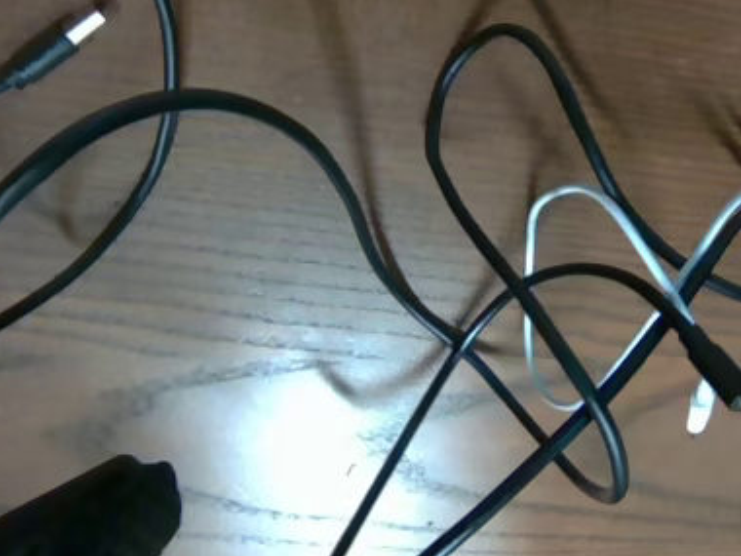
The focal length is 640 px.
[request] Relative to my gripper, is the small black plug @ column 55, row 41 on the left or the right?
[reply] Left.
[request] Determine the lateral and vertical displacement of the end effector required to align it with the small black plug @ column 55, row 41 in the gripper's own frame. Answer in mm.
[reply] Left 127 mm / up 51 mm.
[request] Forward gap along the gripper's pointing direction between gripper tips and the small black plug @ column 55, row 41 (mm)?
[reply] About 135 mm.
